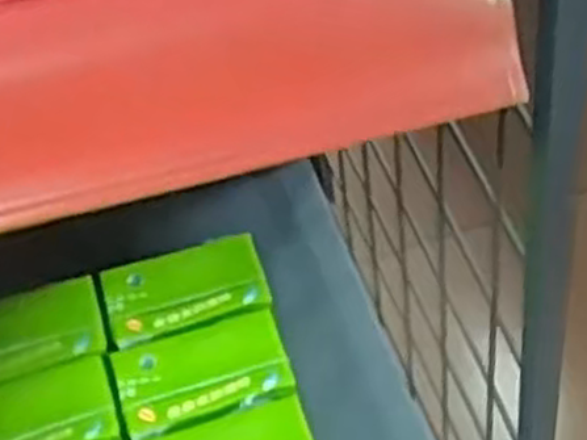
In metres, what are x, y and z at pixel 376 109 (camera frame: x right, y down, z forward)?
(0.017, -0.022, 0.205)

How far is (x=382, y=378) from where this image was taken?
50.3 cm

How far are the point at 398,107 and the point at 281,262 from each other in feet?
1.182

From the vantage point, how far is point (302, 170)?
0.611 m

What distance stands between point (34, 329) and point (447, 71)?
267 mm

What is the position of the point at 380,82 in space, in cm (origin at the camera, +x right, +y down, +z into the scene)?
(1.7, -2.7, 20.4)

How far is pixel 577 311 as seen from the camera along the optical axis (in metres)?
1.972

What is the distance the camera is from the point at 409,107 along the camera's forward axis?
0.205m

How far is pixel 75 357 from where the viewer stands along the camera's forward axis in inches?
16.18

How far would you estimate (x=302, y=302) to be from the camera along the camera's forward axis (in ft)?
1.780

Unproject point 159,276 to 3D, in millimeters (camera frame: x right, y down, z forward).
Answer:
(-54, 24, 435)

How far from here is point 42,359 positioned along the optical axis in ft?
1.359

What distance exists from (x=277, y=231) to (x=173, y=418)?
20.4cm

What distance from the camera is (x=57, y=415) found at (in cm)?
39.4

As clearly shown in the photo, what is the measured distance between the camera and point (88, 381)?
1.319 feet
